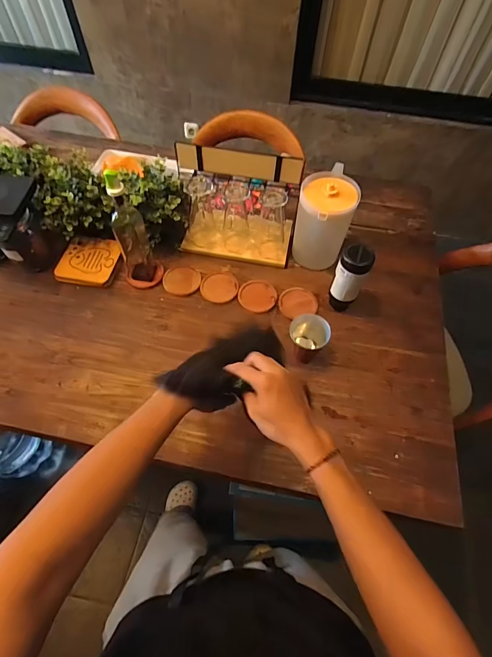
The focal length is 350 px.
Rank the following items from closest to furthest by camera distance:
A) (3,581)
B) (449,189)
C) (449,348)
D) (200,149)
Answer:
(3,581) < (200,149) < (449,348) < (449,189)

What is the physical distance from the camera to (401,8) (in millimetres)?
1524

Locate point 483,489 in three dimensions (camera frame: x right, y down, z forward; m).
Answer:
(1.079, 0.730, 1.602)

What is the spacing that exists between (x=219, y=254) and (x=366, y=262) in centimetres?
41.2

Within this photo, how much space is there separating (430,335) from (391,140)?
4.501 ft

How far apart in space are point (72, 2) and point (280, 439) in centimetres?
204.0

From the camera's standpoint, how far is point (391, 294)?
37.21 inches

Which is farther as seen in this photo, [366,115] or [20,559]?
[366,115]

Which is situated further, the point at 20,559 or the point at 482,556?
the point at 482,556

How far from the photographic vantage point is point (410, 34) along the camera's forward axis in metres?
1.575

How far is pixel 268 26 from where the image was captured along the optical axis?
1.474 metres

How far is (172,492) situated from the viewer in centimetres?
137.4

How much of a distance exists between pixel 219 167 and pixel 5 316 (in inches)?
25.05

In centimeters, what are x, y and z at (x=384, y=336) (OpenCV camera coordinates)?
(34.7, 1.9, 88.8)

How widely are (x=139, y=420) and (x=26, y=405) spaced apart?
1.585ft

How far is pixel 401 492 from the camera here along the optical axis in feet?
2.227

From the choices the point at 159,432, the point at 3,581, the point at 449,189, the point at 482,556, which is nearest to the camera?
the point at 3,581

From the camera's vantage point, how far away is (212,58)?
1.593 meters

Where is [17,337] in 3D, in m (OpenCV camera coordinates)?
(-0.544, 0.022, 0.840)

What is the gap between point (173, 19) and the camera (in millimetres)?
1519

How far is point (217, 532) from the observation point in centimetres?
123.0

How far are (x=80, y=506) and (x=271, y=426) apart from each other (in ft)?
0.721
